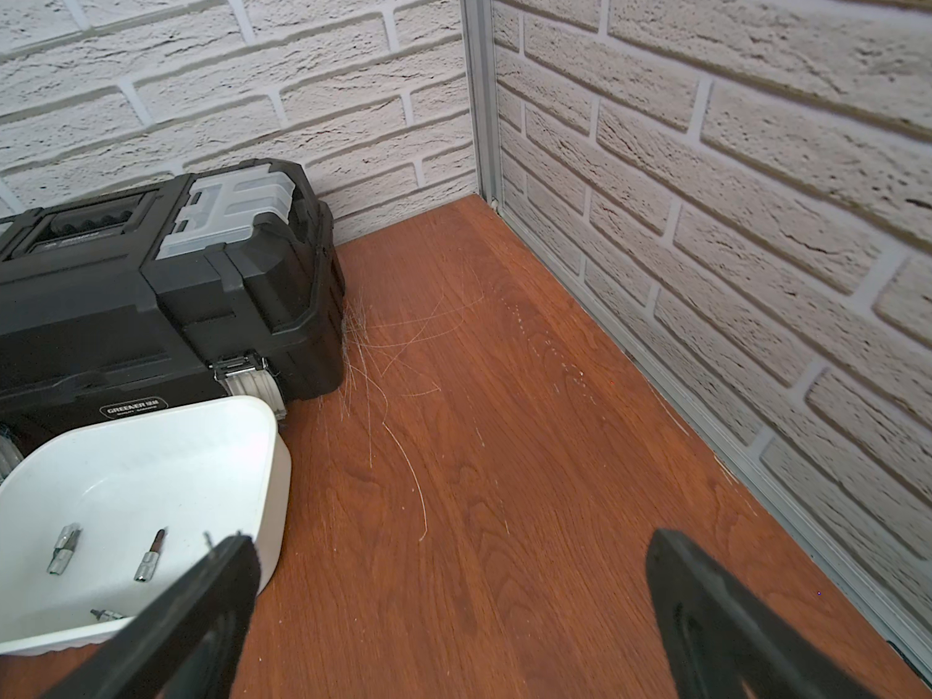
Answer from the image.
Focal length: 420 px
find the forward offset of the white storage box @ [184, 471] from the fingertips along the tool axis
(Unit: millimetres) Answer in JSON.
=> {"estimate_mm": 236}
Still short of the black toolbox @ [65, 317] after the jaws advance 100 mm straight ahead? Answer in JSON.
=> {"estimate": true}
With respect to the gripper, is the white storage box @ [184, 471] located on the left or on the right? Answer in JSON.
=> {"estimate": "left"}
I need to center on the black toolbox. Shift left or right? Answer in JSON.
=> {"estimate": "left"}
